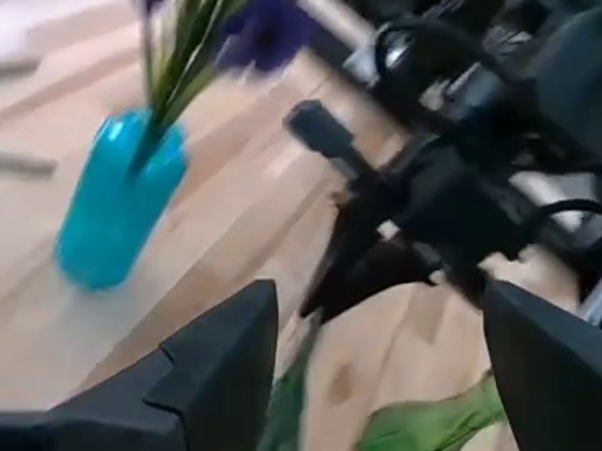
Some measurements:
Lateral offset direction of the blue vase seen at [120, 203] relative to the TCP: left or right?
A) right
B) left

B) left

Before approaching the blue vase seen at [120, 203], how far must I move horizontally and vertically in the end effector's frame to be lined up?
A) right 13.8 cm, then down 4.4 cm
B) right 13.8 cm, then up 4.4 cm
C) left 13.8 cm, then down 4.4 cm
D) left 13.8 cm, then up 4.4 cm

C) left 13.8 cm, then down 4.4 cm

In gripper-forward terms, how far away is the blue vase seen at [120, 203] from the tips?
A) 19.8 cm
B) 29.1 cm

A) 19.8 cm

